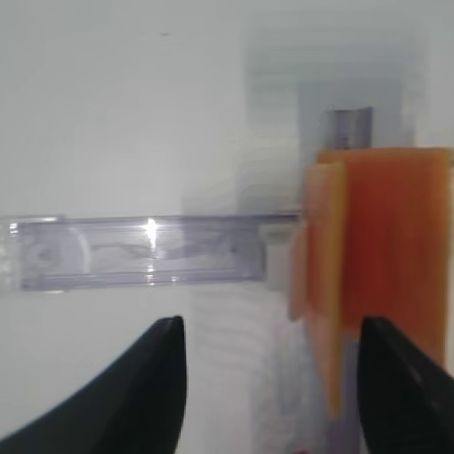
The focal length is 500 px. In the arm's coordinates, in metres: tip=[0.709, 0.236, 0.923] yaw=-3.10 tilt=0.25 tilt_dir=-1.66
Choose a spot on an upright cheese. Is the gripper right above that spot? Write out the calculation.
Upright cheese: pixel (391, 255)
Where the gripper would land: (262, 258)
Error right in the image ≈ 0.049 m
Error up in the image ≈ 0.006 m
Image right, in the arm's axes = (cos(yaw), sin(yaw)) = (cos(-3.10), sin(-3.10)) = (-0.999, -0.042)
Image up, in the arm's axes = (-sin(yaw), cos(yaw)) = (0.042, -0.999)
Move = error right · image right + error up · image up = 0.049 · (-0.999, -0.042) + 0.006 · (0.042, -0.999) = (-0.049, -0.008) m
Goal = tip + move = (0.709, 0.236) + (-0.049, -0.008) = (0.660, 0.228) m
Length of the move = √((-0.049)² + (-0.008)²) = 0.050 m
Lined up (within 0.02 m)? 0.050 ≥ 0.02, so no
